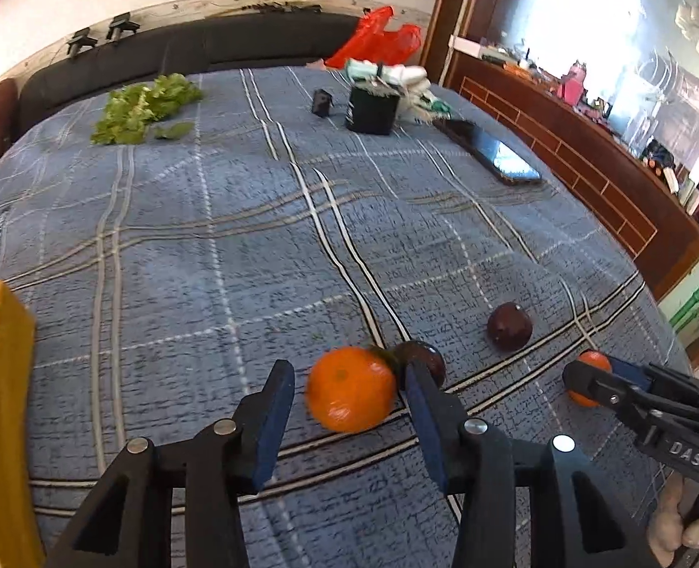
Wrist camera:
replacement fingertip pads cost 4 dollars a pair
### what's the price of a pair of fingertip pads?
4 dollars

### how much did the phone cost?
can't tell from a photo

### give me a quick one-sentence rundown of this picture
A black gripper reaches toward an orange fruit on a blue checked cloth, with dark round fruits, leafy greens, a phone and a red bag also in view.

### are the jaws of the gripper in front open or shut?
open

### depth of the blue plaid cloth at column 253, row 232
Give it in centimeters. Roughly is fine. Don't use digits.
nineteen centimetres

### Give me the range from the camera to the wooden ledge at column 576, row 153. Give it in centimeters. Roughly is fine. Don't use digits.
sixty-six centimetres

